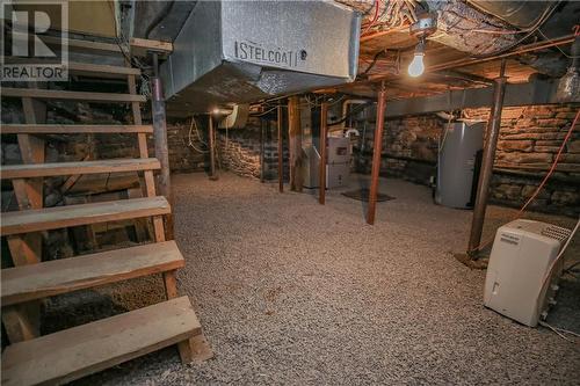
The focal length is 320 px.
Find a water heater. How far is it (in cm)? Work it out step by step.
Location: (458, 165)
Endpoints: (451, 206), (466, 123)
Size in the image = √((466 − 451)² + (206 − 123)²) = 84 px
Real size ≈ 124.0 cm
Distance from the camera = focal length × real size ÷ size in the image = 320 × 124.0 ÷ 84 = 472.4 cm
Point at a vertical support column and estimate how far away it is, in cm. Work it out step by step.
Location: (488, 161)
Endpoints: (472, 256), (505, 59)
Size in the image = √((505 − 472)² + (256 − 59)²) = 200 px
Real size ≈ 174.1 cm
Distance from the camera = focal length × real size ÷ size in the image = 320 × 174.1 ÷ 200 = 278.6 cm
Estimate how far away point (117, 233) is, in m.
3.222
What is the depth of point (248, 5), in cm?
140.7
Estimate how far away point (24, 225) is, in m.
1.616
